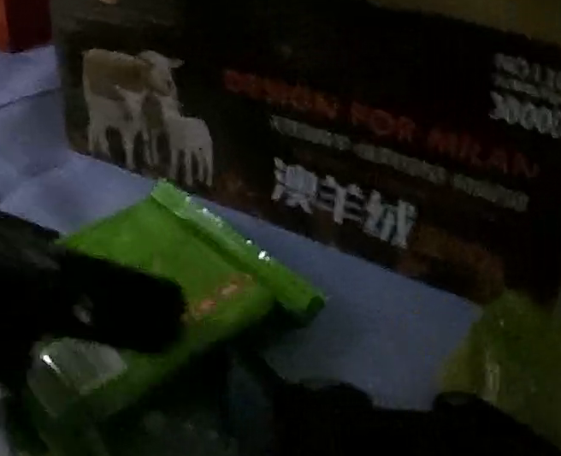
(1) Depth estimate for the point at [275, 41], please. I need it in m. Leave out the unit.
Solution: 0.183
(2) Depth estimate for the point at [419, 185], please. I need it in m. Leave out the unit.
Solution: 0.184
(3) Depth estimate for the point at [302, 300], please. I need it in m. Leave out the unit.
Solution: 0.168
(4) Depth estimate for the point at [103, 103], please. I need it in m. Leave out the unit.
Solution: 0.228
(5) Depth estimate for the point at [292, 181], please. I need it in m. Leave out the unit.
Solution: 0.206
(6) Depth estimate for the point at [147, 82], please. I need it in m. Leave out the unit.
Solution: 0.213
